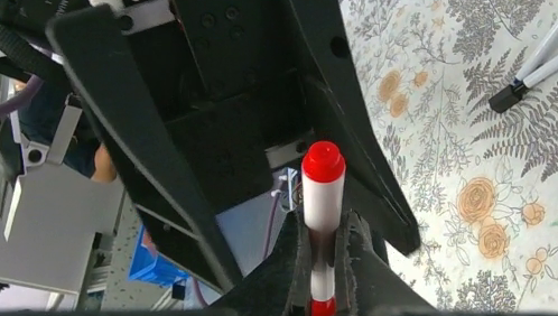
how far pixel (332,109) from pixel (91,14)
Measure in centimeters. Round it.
Roughly 9 centimeters in a straight line.

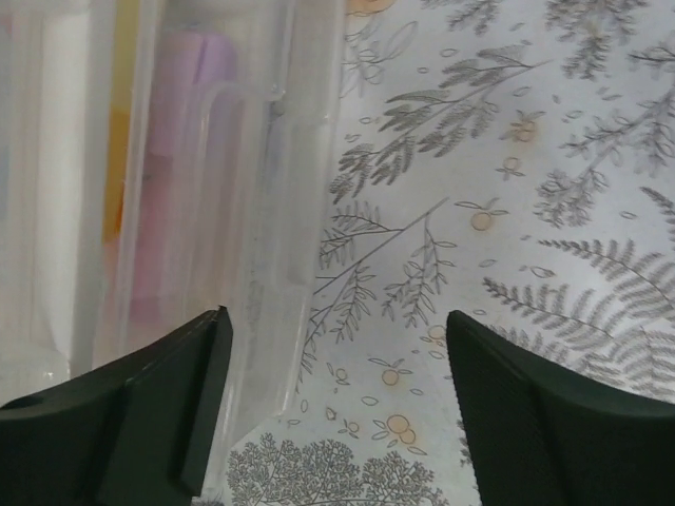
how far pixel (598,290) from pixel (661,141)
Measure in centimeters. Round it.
Roughly 6 centimeters in a straight line.

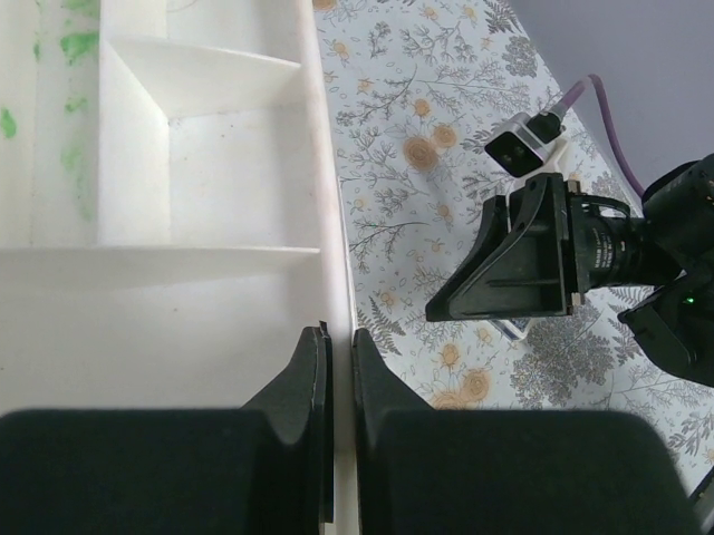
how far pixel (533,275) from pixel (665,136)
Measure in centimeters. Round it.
Roughly 41 centimeters in a straight line.

